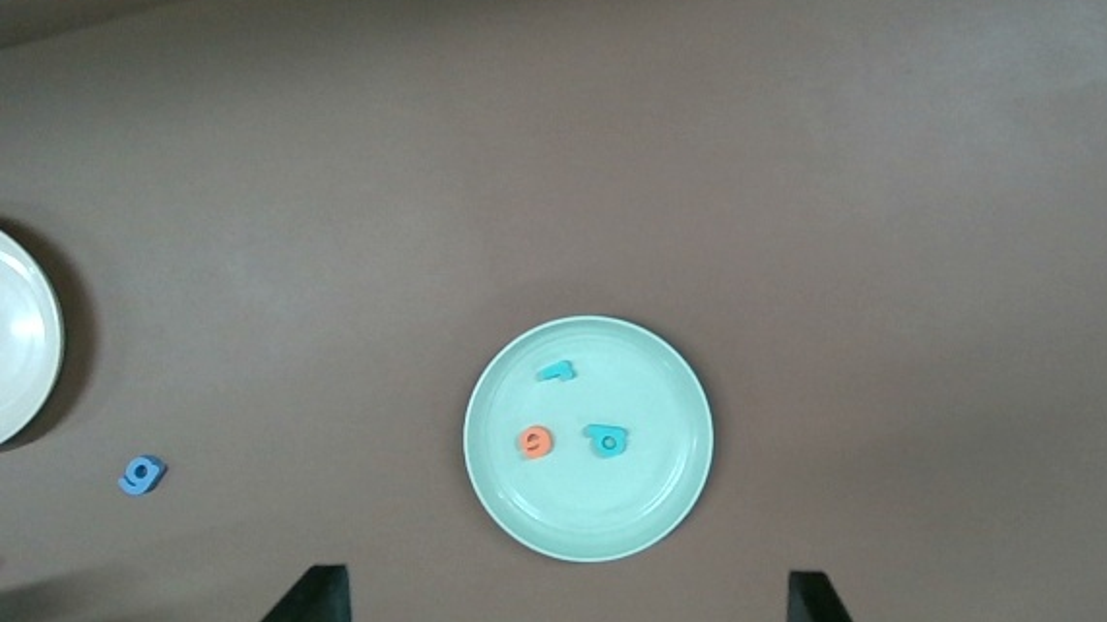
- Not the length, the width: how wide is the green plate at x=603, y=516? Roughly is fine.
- Side to side, the width of the green plate at x=603, y=516 is about 20 centimetres.
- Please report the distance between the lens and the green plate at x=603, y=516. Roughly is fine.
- The green plate at x=603, y=516 appears at a camera distance of 62 centimetres.
